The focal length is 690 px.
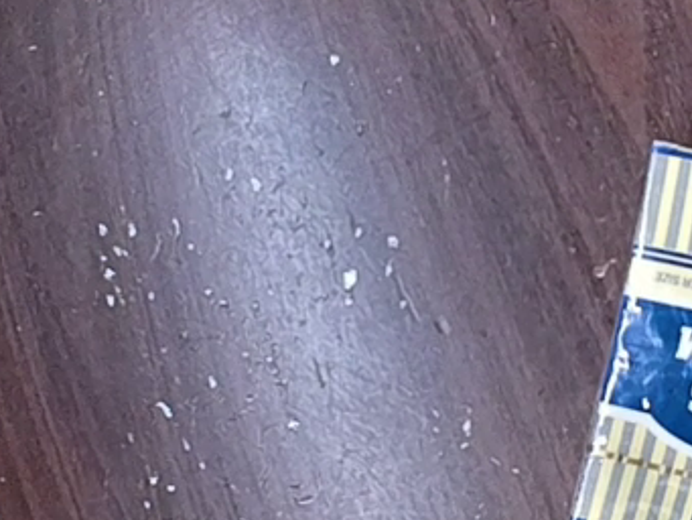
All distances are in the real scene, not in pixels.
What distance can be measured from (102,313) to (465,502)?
5.15 inches

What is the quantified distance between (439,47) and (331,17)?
35 millimetres

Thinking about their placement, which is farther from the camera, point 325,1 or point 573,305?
point 325,1

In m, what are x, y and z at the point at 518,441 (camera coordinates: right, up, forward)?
(0.043, -0.046, 0.165)

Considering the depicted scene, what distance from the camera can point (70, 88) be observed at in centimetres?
23.2

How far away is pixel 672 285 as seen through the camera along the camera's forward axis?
5.21 inches

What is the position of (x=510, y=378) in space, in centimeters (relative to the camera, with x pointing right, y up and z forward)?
(4.1, -3.0, 16.7)

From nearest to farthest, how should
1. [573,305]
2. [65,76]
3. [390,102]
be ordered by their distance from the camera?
1. [573,305]
2. [390,102]
3. [65,76]

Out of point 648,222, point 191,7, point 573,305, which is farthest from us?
point 191,7

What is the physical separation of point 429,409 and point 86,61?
0.167m

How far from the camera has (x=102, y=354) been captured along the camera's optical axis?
0.220m

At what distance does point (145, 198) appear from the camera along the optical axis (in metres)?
0.215

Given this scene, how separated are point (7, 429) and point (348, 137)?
174mm

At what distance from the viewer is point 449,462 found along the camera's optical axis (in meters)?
0.172

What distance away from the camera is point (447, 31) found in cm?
17.7

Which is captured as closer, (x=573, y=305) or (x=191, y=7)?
(x=573, y=305)

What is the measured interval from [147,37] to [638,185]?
0.531 feet

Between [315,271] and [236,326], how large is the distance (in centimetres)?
3.0

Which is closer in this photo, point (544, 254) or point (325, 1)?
point (544, 254)

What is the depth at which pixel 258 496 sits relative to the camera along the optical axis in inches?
7.68

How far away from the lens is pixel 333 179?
0.188m

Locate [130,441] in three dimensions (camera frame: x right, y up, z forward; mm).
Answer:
(-72, -58, 215)

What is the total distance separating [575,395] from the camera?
160mm
